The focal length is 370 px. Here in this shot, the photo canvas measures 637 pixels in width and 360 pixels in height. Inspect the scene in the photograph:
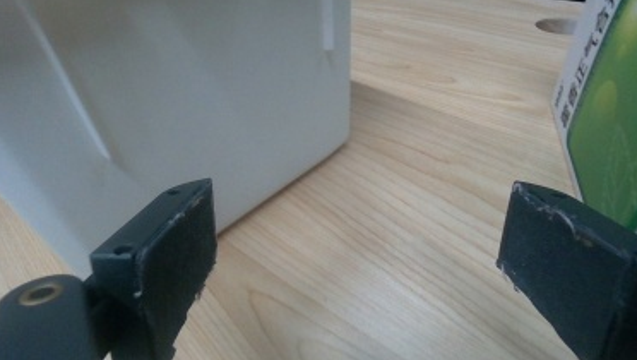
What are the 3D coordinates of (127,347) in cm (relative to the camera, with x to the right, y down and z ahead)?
(-3.5, 3.0, 6.7)

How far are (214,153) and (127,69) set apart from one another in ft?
0.160

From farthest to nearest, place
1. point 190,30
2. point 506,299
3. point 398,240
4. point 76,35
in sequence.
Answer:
point 398,240 > point 506,299 > point 190,30 > point 76,35

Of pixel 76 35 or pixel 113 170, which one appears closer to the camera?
pixel 76 35

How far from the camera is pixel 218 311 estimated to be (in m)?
0.151

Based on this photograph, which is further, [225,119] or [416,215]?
[416,215]

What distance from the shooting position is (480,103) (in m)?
0.259

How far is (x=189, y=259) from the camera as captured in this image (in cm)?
8.1

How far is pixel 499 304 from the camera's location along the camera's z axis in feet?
0.472

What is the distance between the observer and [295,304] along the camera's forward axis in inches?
5.95

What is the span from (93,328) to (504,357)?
13.0 cm

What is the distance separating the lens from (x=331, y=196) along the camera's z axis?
0.199 meters

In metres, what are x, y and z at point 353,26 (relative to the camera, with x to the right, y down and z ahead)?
(0.038, -0.164, 0.398)

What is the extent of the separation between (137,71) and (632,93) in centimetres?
18.1

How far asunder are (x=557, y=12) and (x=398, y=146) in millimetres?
301

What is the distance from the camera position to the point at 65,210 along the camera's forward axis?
120 mm

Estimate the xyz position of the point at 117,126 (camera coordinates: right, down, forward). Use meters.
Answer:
(-0.064, -0.017, 0.119)

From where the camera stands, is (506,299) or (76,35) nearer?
(76,35)

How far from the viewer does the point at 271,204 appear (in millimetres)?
197

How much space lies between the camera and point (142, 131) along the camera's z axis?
0.127 m

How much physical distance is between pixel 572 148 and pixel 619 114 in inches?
1.94

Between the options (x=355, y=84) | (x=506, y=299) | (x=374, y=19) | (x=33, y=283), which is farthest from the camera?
(x=374, y=19)

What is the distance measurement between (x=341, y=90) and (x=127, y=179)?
114 millimetres
